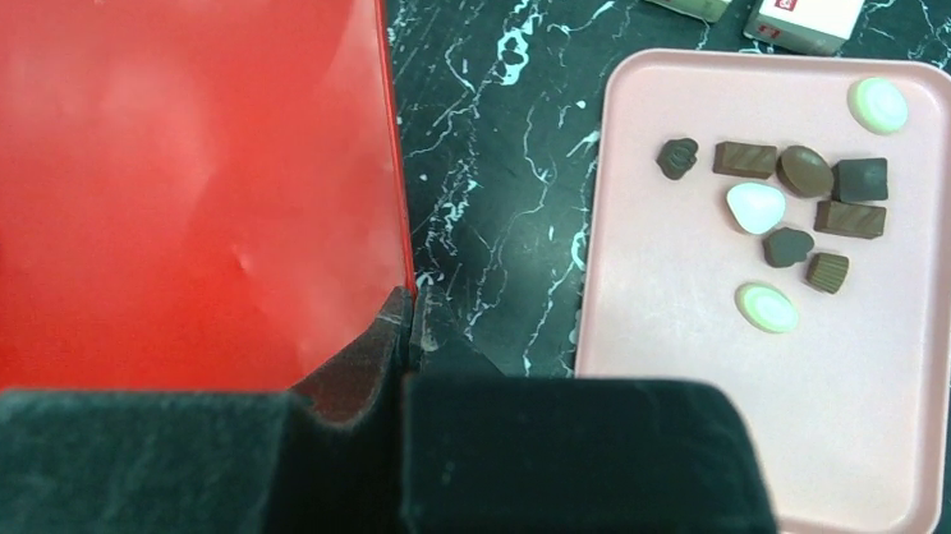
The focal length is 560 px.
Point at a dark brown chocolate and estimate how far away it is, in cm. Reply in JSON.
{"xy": [743, 160], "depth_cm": 36.0}
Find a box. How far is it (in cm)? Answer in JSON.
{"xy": [807, 10], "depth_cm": 34.3}
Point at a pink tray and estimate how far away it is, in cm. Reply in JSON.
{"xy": [836, 386], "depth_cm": 35.2}
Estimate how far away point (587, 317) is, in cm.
38.4
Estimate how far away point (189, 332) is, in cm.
20.5
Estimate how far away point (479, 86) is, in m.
0.41
